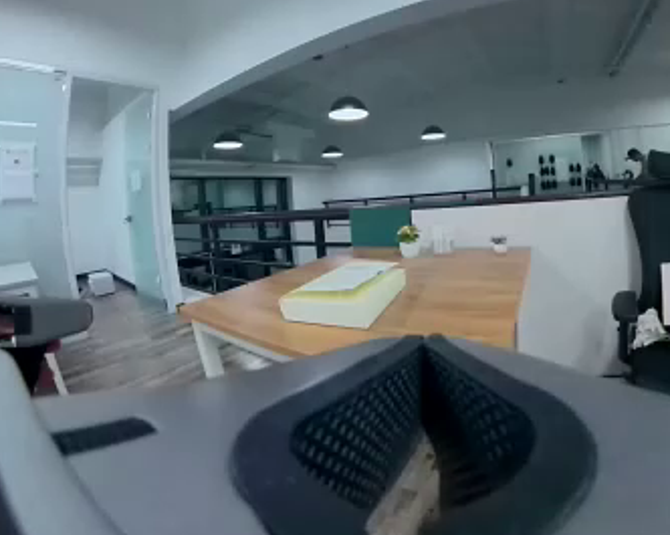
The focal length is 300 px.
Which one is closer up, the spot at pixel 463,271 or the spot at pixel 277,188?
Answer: the spot at pixel 463,271
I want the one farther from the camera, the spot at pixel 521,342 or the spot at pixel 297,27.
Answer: the spot at pixel 297,27
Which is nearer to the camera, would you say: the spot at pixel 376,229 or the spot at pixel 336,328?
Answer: the spot at pixel 336,328
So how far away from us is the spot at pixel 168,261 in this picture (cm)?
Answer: 330 cm
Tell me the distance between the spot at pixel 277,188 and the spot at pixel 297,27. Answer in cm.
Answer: 458 cm
